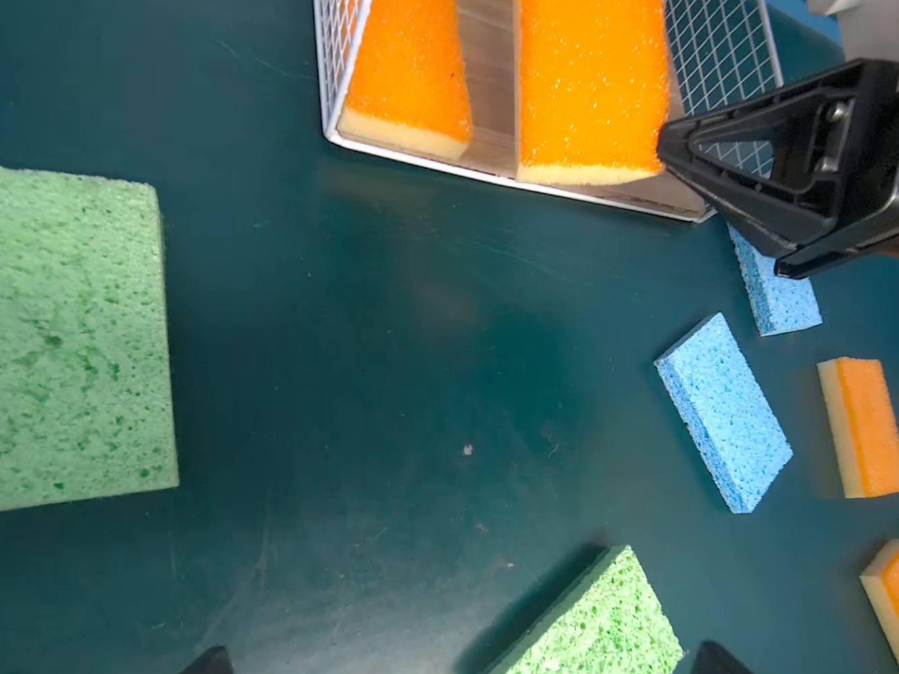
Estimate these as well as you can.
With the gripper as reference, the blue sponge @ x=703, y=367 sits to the right.
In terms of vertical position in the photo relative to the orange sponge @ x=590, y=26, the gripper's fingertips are further down.
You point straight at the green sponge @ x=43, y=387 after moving 14.3 cm to the left and 2.1 cm up.
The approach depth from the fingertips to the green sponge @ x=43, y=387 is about 8.3 cm.
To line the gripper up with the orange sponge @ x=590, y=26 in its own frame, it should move 6.1 cm to the right and 13.7 cm up.
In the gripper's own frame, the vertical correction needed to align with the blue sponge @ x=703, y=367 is 3.8 cm down.
